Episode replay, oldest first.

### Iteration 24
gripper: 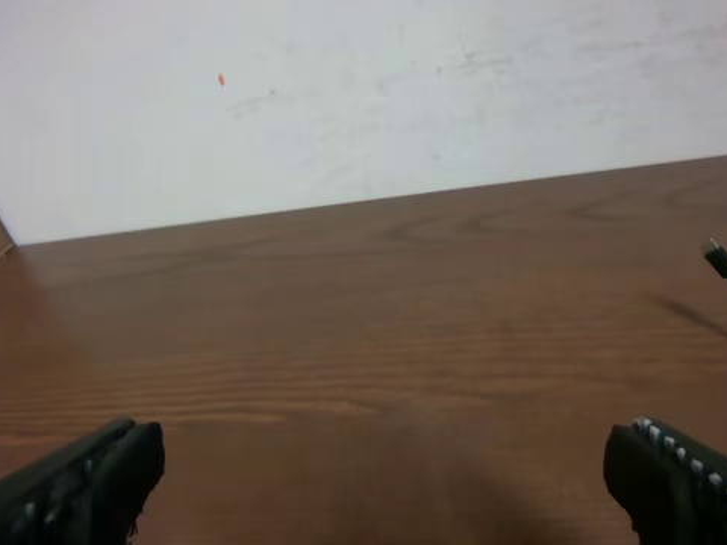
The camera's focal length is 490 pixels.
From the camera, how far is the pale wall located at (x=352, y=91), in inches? 21.8
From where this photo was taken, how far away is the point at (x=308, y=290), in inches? 18.1

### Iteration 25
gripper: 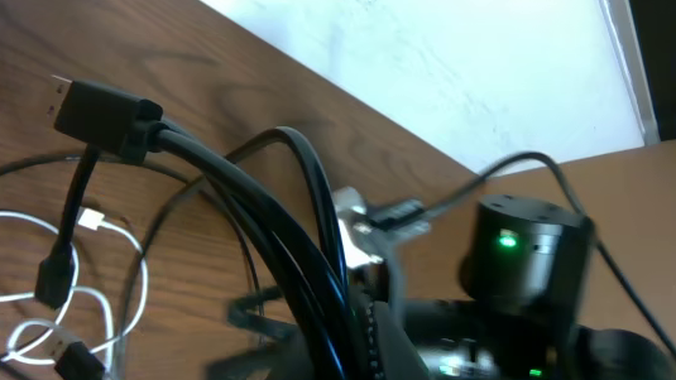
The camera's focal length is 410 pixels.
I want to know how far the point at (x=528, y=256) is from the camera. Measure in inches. 8.8
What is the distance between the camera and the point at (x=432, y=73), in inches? 23.5
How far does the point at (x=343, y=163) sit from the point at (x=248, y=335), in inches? 11.0
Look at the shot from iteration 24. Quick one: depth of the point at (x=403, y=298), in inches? 16.7
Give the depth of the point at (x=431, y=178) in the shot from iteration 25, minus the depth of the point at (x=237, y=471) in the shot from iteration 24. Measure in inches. 20.8

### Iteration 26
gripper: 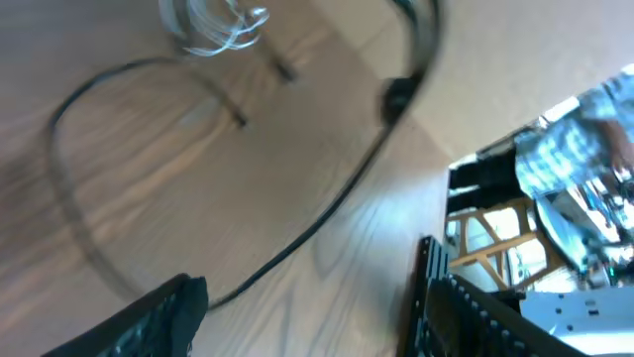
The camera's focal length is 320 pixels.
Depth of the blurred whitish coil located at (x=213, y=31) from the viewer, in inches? 19.5
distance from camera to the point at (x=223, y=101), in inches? 17.6
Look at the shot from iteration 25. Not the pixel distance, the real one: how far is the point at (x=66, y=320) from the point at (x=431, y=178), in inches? 26.0
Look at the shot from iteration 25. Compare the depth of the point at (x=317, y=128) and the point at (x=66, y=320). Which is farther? point at (x=317, y=128)

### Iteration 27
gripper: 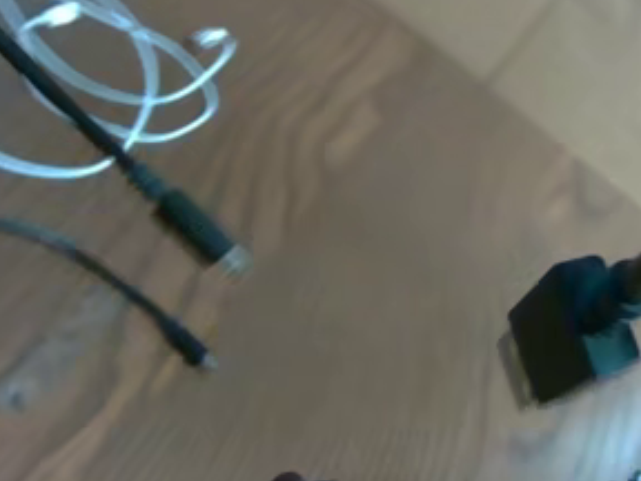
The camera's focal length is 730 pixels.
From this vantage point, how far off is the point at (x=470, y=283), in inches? 20.2
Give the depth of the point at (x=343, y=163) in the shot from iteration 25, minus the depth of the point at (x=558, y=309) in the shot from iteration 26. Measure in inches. 10.1
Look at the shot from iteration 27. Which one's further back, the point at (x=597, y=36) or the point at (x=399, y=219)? point at (x=597, y=36)
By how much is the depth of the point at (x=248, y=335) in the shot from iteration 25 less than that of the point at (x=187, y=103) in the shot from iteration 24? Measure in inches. 5.4
